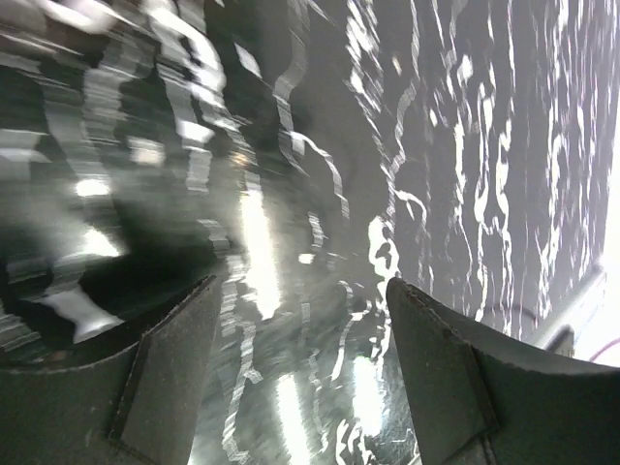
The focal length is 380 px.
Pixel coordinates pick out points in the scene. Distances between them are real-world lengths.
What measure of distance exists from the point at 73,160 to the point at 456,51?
248 millimetres

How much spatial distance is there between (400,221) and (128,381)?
7.80 inches

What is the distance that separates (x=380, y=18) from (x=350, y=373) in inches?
8.09

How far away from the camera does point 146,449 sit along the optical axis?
8.1cm

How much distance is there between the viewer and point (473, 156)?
0.964 ft

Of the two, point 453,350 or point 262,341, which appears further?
point 262,341

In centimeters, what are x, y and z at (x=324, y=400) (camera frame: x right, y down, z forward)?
(0.7, 9.5, 21.8)

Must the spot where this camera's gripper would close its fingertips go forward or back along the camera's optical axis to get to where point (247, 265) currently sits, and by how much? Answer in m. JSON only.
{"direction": "forward", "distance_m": 0.023}

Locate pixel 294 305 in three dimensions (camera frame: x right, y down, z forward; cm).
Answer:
(-0.9, 3.5, 19.3)

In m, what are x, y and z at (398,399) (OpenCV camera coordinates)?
(0.063, 0.118, 0.271)

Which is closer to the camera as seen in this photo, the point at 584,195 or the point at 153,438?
the point at 153,438

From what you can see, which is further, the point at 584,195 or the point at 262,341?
the point at 584,195

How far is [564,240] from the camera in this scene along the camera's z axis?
481 mm

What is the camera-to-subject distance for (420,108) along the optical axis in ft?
0.791

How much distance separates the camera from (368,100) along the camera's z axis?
209 mm

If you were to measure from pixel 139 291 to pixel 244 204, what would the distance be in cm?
5.5

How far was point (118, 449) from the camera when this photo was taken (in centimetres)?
7.1

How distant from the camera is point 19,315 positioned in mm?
118

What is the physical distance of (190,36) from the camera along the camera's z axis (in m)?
0.141

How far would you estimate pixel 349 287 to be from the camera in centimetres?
21.9

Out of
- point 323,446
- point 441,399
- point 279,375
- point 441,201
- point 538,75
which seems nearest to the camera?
point 441,399

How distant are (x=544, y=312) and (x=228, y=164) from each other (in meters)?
0.466

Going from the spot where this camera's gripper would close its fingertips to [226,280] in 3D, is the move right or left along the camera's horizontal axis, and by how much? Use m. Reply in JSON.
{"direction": "left", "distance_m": 0.035}

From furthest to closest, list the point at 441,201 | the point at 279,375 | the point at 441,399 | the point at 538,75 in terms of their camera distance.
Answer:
the point at 538,75, the point at 441,201, the point at 279,375, the point at 441,399

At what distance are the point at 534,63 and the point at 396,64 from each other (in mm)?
210

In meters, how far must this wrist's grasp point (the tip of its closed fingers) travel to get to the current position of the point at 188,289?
0.046

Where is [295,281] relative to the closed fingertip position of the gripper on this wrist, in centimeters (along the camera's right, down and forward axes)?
(-0.6, 0.4, 4.3)
